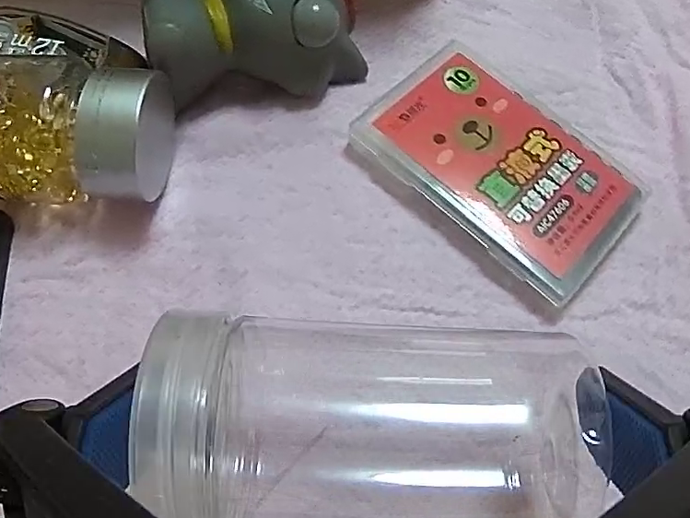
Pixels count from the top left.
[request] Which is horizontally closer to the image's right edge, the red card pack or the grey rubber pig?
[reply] the red card pack
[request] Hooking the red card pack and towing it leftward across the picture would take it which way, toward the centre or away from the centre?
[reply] toward the centre
